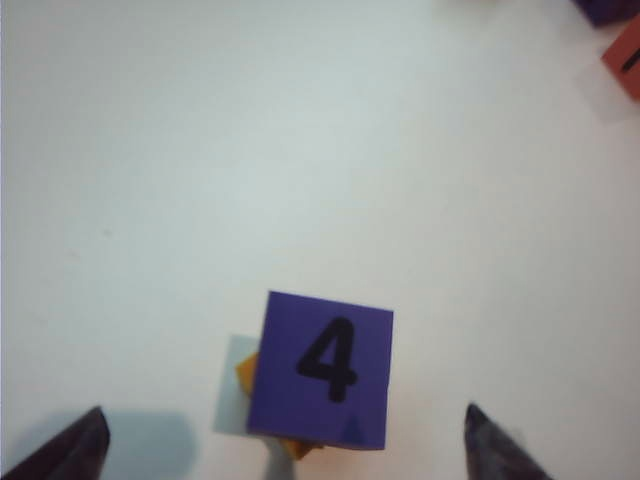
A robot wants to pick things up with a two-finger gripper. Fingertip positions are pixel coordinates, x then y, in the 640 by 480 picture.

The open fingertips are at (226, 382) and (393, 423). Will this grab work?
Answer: Yes

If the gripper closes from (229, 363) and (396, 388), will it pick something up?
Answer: Yes

